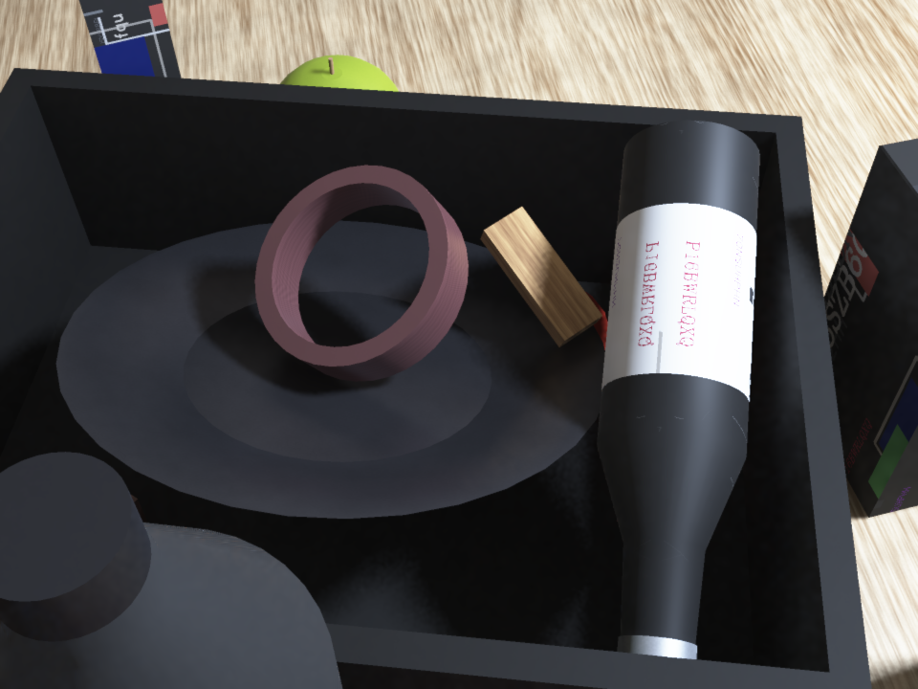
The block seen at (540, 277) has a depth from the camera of fifty-two centimetres.
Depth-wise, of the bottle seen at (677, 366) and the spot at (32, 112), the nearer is the bottle seen at (677, 366).
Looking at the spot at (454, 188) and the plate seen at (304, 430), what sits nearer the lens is the plate seen at (304, 430).
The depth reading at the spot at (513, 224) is fifty-three centimetres.
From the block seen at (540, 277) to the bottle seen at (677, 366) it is ten centimetres.
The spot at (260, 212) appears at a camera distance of sixty-three centimetres.
